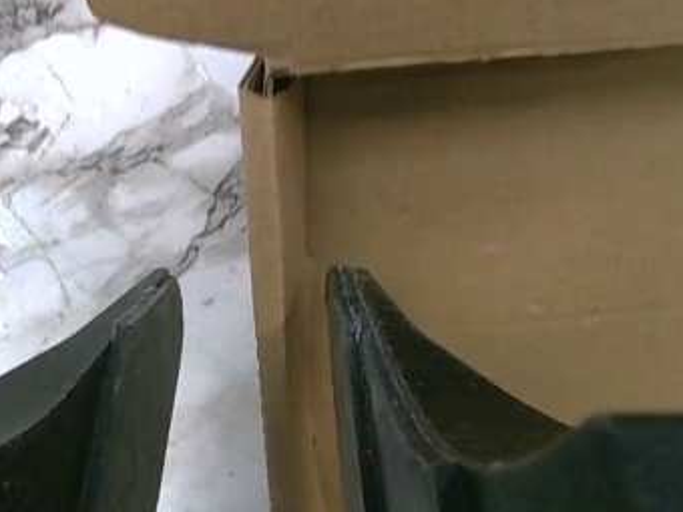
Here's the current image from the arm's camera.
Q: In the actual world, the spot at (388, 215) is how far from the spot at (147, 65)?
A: My estimate is 9.9 centimetres.
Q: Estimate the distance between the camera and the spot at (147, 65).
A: I'd say 23.0 centimetres.
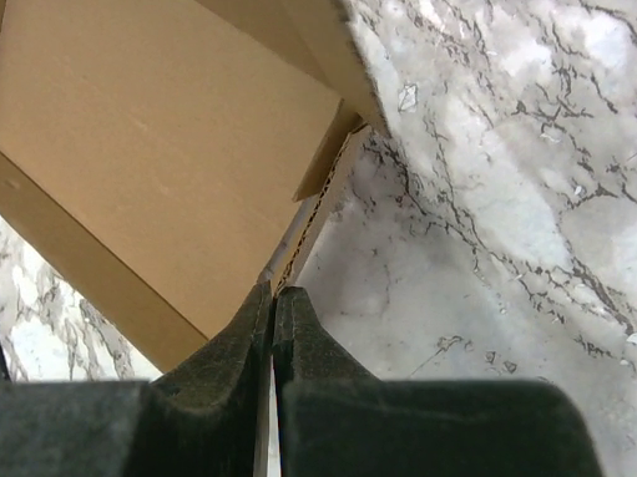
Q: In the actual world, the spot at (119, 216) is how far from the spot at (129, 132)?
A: My estimate is 4.0 centimetres.
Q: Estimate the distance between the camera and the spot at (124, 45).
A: I'd say 21.5 centimetres.
